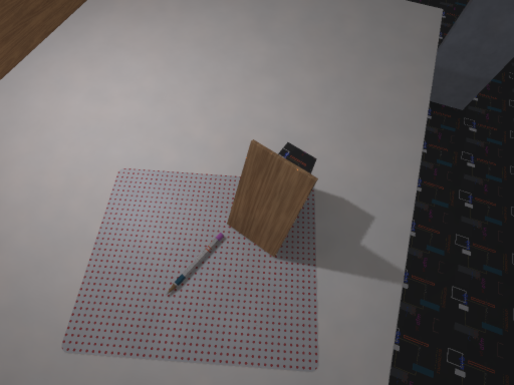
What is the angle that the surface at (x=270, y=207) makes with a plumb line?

23 degrees

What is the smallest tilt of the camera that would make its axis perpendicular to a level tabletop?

26 degrees

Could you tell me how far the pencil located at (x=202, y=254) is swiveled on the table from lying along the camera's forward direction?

37 degrees

